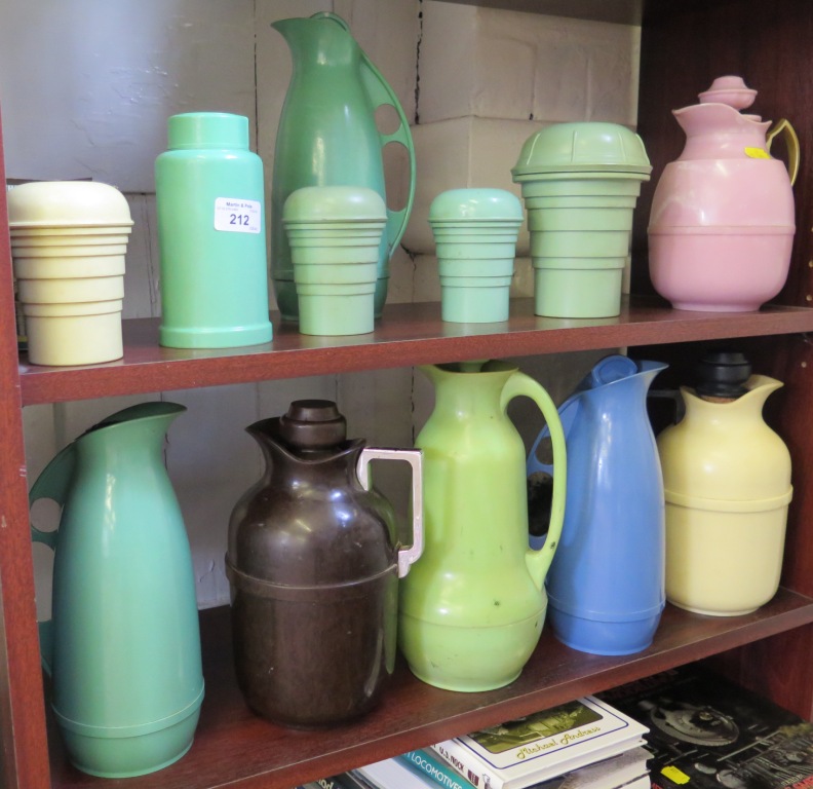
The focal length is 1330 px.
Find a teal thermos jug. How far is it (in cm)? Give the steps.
Pixel: (122, 600)
Endpoints: (113, 415), (128, 776)
Apparent span = sqrt((128 - 113)^2 + (776 - 415)^2) = 361 px
True span ≈ 30.3 cm
Depth = focal length * true span / apparent span = 1330 * 30.3 / 361 = 111.6 cm
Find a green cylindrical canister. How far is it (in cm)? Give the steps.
Pixel: (210, 235)
Endpoints: (206, 112), (217, 346)
Apparent span = sqrt((217 - 206)^2 + (346 - 112)^2) = 234 px
True span ≈ 19.4 cm
Depth = focal length * true span / apparent span = 1330 * 19.4 / 234 = 110.3 cm
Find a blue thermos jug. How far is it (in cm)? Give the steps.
Pixel: (609, 515)
Endpoints: (605, 652), (613, 354)
Apparent span = sqrt((613 - 605)^2 + (652 - 354)^2) = 298 px
True span ≈ 30.1 cm
Depth = focal length * true span / apparent span = 1330 * 30.1 / 298 = 134.3 cm
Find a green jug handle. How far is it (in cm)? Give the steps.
Pixel: (399, 135)
Endpoints: (338, 15), (399, 241)
Apparent span = sqrt((399 - 338)^2 + (241 - 15)^2) = 234 px
True span ≈ 22.9 cm
Depth = focal length * true span / apparent span = 1330 * 22.9 / 234 = 130.2 cm
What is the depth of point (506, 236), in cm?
124.1
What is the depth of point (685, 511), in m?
1.425
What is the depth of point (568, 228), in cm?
128.1
